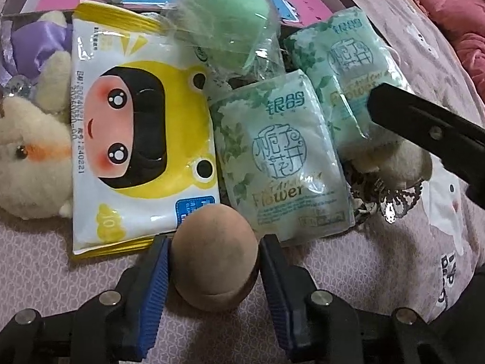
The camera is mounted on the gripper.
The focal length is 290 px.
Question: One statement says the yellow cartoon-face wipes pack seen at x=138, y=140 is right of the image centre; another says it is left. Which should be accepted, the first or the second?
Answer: The second

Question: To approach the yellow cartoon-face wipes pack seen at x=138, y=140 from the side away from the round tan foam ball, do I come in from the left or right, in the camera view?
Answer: Left

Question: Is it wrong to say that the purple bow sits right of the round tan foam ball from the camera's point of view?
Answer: Yes

